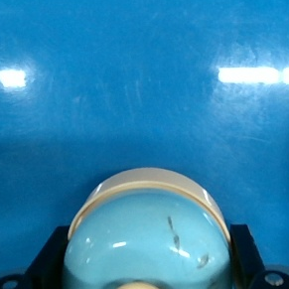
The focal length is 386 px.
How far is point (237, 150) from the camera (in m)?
0.166
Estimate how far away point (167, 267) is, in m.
0.118
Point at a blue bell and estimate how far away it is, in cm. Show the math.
Position in the image: (147, 257)
Edges: (65, 252), (231, 252)
Span in pixels = 231 - 65 = 166 px
Actual span ≈ 5.6 cm
Depth = focal length * actual span / span in pixels = 386 * 5.6 / 166 = 13.0 cm
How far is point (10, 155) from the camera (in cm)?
16.6
